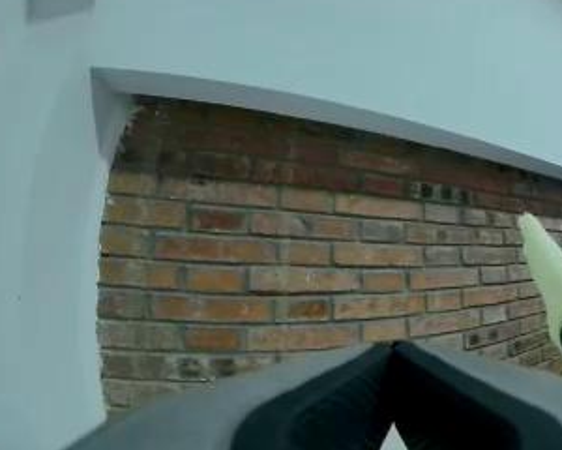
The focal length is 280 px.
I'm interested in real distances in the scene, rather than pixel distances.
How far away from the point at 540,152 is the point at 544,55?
48.0 cm

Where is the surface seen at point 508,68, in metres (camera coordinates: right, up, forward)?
(0.638, 0.485, 0.581)

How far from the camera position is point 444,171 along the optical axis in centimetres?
67.9

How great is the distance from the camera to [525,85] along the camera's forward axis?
0.58 m

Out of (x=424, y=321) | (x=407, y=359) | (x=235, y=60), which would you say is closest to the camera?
(x=407, y=359)

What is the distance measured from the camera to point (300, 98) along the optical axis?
1.654 ft

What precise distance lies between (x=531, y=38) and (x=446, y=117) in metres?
0.67

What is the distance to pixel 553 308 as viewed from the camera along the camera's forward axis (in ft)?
0.41

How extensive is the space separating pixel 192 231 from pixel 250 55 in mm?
346

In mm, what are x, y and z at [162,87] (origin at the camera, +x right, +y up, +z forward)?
(-233, 245, 517)

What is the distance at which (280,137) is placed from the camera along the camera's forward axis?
0.64 metres

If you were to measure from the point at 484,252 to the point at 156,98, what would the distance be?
0.92 m

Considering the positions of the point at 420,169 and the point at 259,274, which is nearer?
the point at 259,274

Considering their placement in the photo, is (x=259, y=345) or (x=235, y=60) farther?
(x=259, y=345)

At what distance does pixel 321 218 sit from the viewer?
62.4cm

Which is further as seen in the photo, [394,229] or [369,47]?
[394,229]

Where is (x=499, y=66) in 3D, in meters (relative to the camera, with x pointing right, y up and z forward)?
(0.590, 0.474, 0.575)

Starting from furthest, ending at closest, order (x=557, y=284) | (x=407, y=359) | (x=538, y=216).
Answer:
(x=538, y=216) > (x=557, y=284) > (x=407, y=359)

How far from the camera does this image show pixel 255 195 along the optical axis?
2.014 feet

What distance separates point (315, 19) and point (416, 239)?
55.4cm

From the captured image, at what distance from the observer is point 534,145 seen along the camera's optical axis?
56.2 cm

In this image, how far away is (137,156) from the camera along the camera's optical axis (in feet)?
1.96

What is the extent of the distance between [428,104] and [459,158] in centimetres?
27.5
